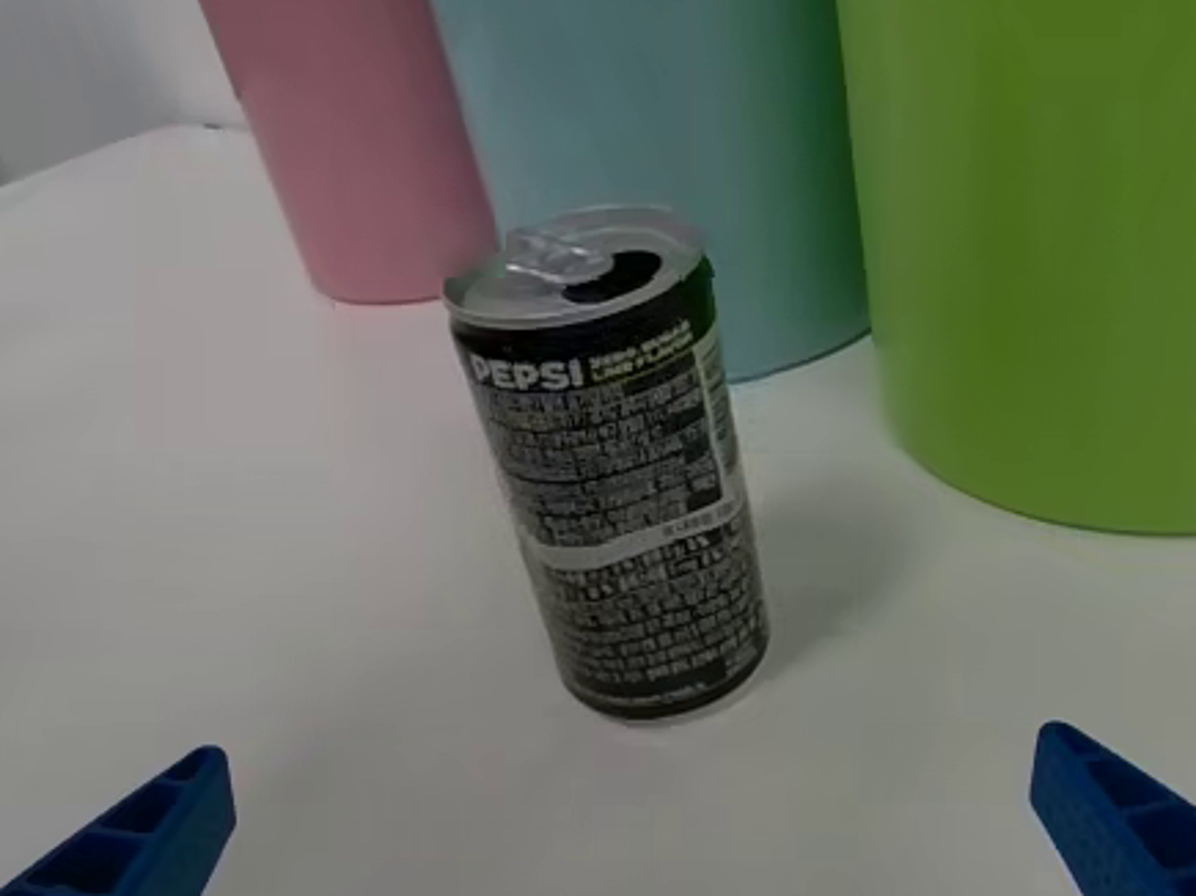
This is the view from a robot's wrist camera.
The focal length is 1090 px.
A grasp on the can at pixel [598, 383] requires a jaw opening of about five centimetres.
The distance from the camera to the can at pixel [598, 383] is nineteen centimetres.
The overall length of the can at pixel [598, 383] works out to eleven centimetres.
